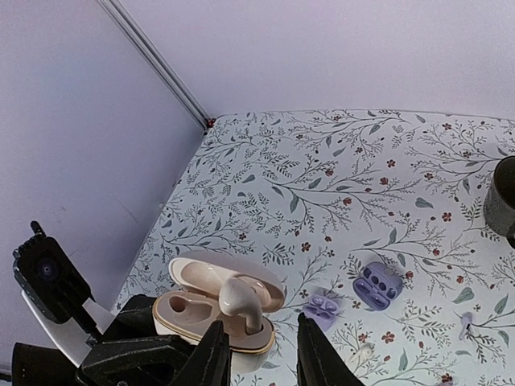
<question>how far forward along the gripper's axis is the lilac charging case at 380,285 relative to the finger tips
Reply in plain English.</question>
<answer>Roughly 18.2 cm.</answer>
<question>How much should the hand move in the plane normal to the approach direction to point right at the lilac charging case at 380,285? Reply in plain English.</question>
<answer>Move the gripper 16.4 cm right and 16.9 cm down.</answer>
